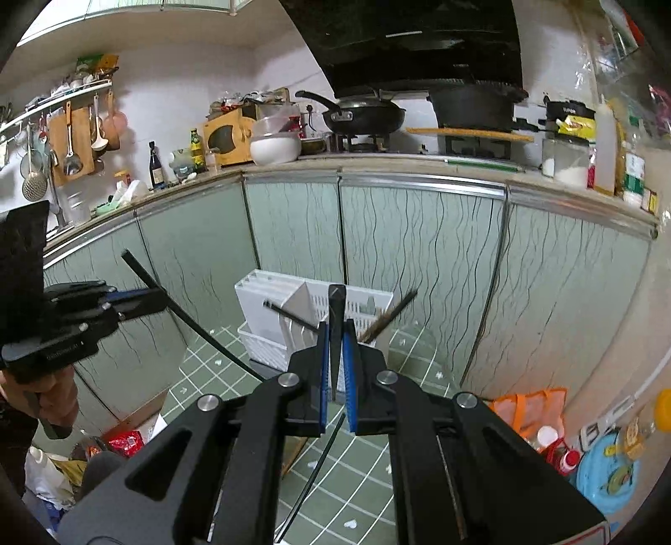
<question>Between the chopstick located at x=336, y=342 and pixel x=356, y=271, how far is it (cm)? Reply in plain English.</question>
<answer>Between pixel x=356, y=271 and the chopstick located at x=336, y=342, the distance is 69.6 centimetres.</answer>
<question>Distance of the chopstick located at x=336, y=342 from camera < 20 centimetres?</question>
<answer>Yes.</answer>
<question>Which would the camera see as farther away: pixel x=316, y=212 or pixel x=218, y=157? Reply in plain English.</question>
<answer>Checking pixel x=316, y=212 against pixel x=218, y=157, the farther from the camera turns out to be pixel x=218, y=157.</answer>
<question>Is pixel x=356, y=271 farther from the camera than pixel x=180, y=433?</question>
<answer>Yes.</answer>
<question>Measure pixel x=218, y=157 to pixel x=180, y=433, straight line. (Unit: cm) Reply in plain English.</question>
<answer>The actual distance between pixel x=218, y=157 and pixel x=180, y=433 is close to 139.7 centimetres.</answer>
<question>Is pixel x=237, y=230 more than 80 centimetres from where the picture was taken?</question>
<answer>Yes.</answer>
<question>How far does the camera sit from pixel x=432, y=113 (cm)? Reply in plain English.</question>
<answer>The scene depth at pixel x=432, y=113 is 93.6 centimetres.</answer>
